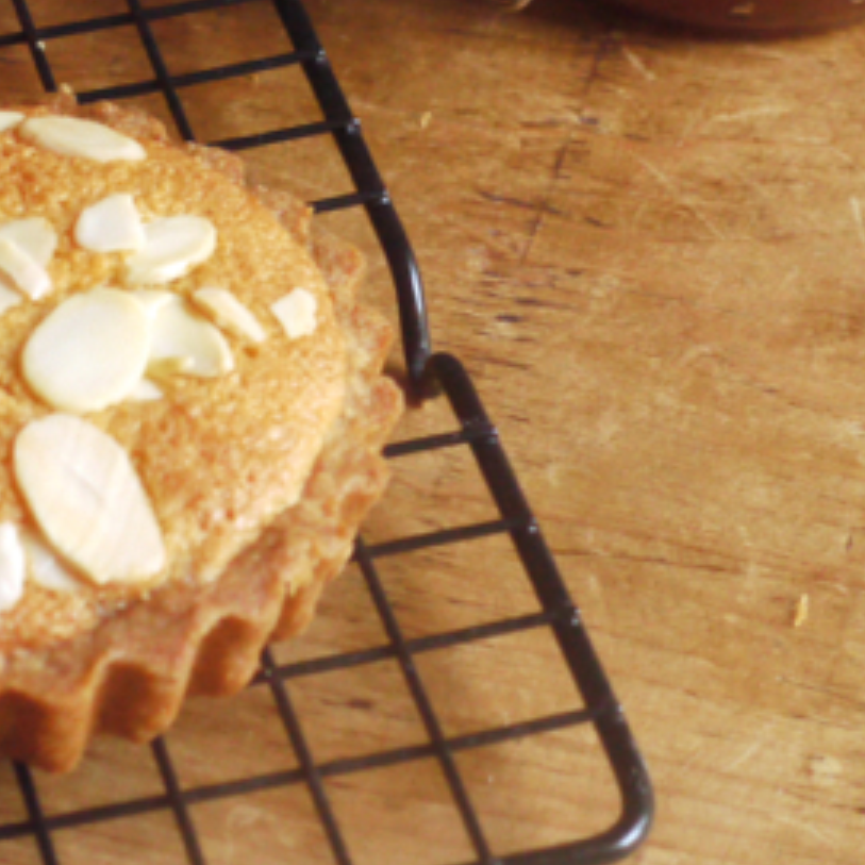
(1) Tell me the distance from the camera to pixel (x=505, y=65). A rough figure will do. Reply in plain English.
Solution: Roughly 53 centimetres from the viewpoint.
(2) From this vantage point, how far off is pixel (x=863, y=624)? A rough figure will do. Reply in plain English.
Solution: Looks like 46 centimetres.
(3) Need depth of the flaked almond at (x=87, y=499) from the camera. A rough figure will do. Reply in plain English.
Solution: It's 42 centimetres away.
(4) depth of pixel (x=167, y=371)
A rough figure will do. Reply in plain English.
Solution: I'd say 43 centimetres.
(5) How far into the scene is pixel (x=649, y=627), counting from the camera? A rough figure will do. Reply in plain English.
Solution: Roughly 46 centimetres from the viewpoint.
